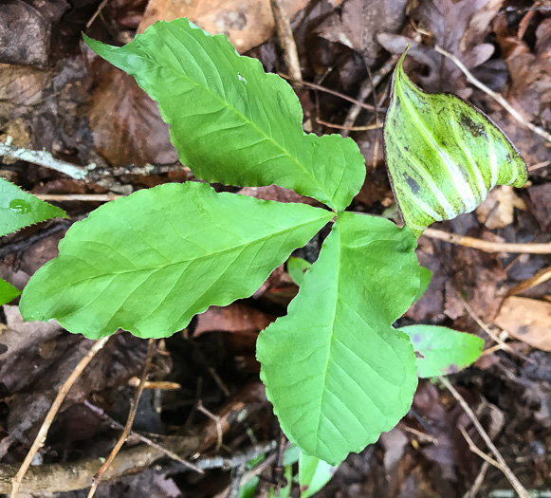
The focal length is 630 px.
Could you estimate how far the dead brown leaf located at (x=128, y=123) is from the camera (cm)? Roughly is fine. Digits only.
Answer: 32
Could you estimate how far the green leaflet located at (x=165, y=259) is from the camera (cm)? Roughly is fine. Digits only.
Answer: 23
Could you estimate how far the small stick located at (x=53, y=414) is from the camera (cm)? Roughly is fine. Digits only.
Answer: 29
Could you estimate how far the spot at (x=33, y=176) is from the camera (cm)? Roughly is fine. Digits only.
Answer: 31
